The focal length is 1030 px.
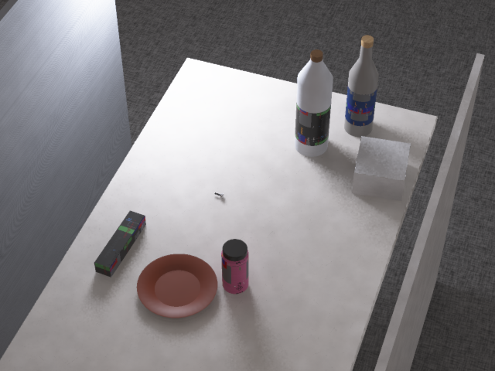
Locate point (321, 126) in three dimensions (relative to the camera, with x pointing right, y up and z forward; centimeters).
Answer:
(18.8, 15.0, 262.0)

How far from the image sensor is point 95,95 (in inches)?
116.68

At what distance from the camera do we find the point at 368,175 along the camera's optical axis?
254.5 cm

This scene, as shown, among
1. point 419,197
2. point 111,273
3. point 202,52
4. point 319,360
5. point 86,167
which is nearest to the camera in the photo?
point 319,360

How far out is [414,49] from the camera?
4095 mm

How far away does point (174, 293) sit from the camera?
2384mm

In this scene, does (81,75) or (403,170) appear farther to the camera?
(81,75)

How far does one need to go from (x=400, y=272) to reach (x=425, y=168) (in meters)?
0.485

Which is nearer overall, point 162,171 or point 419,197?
point 162,171

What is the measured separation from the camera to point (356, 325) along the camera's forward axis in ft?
7.632

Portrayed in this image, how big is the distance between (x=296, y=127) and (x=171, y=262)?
502 millimetres

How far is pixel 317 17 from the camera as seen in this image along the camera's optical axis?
4238 millimetres

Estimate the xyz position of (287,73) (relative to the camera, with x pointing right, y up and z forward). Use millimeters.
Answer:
(154, 433, 3996)

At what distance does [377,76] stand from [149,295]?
80.5cm

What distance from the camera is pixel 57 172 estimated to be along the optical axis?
2847mm

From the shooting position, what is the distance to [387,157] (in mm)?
2586

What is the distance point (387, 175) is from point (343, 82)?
1468 millimetres
